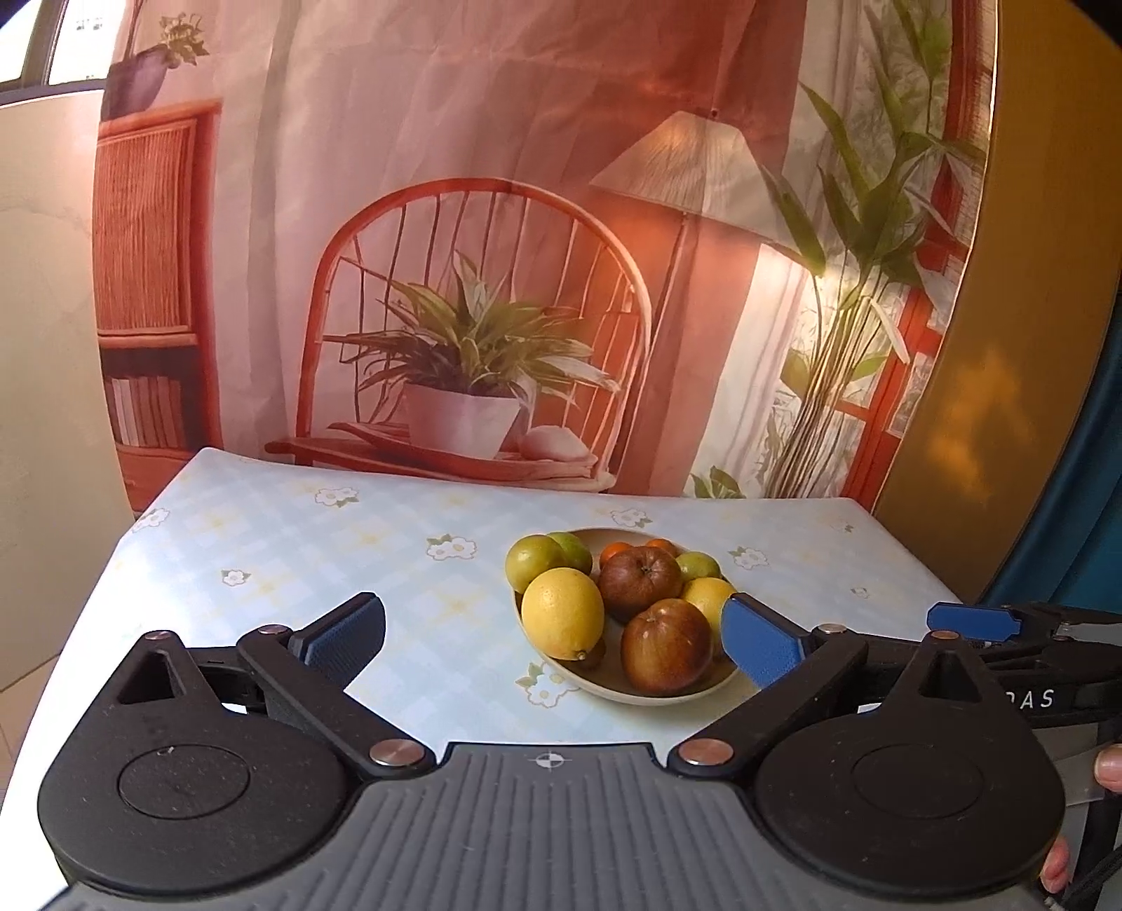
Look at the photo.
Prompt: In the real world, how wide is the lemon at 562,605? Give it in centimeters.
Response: around 5.3 cm

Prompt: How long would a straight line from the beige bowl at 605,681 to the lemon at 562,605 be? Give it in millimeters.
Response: around 73 mm

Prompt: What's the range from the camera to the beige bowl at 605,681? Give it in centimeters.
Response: around 34.5 cm

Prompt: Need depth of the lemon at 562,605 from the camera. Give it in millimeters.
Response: around 323 mm

